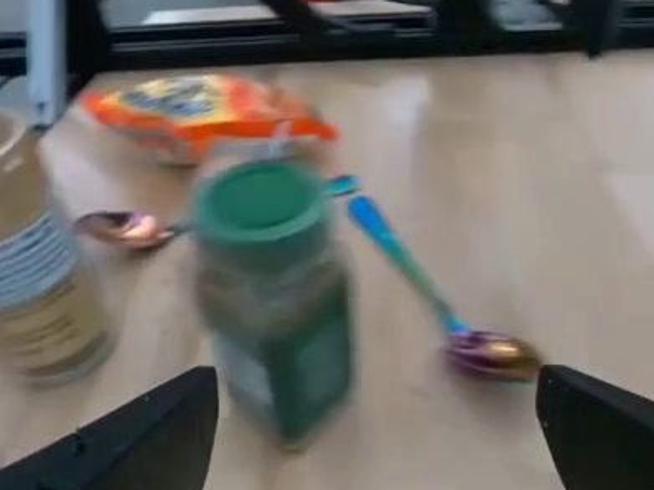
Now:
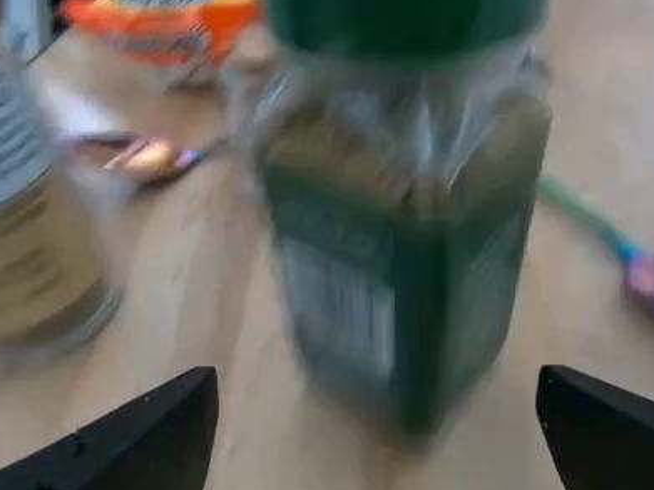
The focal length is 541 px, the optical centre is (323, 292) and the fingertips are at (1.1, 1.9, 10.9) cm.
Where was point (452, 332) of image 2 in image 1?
[300, 385]
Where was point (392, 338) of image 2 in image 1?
[268, 388]
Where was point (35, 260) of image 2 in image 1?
[63, 321]
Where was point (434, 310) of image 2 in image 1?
[288, 375]
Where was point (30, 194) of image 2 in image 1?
[63, 282]
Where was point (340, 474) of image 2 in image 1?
[248, 460]
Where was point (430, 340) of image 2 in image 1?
[289, 389]
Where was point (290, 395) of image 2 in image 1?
[225, 411]
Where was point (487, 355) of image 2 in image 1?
[333, 395]
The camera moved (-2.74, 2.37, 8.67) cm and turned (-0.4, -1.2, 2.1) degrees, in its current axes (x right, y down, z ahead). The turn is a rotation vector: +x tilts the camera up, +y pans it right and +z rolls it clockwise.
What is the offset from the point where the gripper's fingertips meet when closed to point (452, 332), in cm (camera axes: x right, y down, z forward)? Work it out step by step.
Match in image 1: (300, 385)
Lens distortion: small
Without the rotation = (300, 385) rotated by (0.4, 1.2, -2.1) degrees = (315, 382)
Parallax in x = 315 - 452 = -137 px
Pixels from centre = 315 - 323 = -8 px
Depth = (focal length * move right - pixels from centre * move ahead) / parallax = (541 * (-2.74) - (-8) * 8.67) / (-137) = (-1482.34 - (-69.36)) / (-137) = -1412.98 / (-137) = 10.3 cm
Right of the camera = (x - centre x) * depth / focal length = (452 - 323) * 10.3 / 541 = 2.5 cm
Down from the camera = (y - centre y) * depth / focal length = (332 - 292) * 10.3 / 541 = 0.8 cm
Offset = (right, down, depth) - fingertips = (2.5, 0.8, 10.3) - (1.1, 1.9, 10.9) = (1.4, -1.1, -0.6) cm
Would the fingertips close on that exact spot? maybe
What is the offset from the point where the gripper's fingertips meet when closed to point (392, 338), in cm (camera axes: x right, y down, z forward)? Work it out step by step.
Match in image 1: (268, 388)
Lens distortion: small
Without the rotation = (268, 388) rotated by (0.4, 1.2, -2.1) degrees = (283, 386)
Parallax in x = 283 - 392 = -109 px
Pixels from centre = 283 - 323 = -40 px
Depth = (focal length * move right - pixels from centre * move ahead) / parallax = (541 * (-2.74) - (-40) * 8.67) / (-109) = (-1482.34 - (-346.8)) / (-109) = -1135.54 / (-109) = 10.4 cm
Right of the camera = (x - centre x) * depth / focal length = (392 - 323) * 10.4 / 541 = 1.3 cm
Down from the camera = (y - centre y) * depth / focal length = (338 - 292) * 10.4 / 541 = 0.9 cm
Offset = (right, down, depth) - fingertips = (1.3, 0.9, 10.4) - (1.1, 1.9, 10.9) = (0.2, -1.0, -0.5) cm
Would the fingertips close on that exact spot? maybe
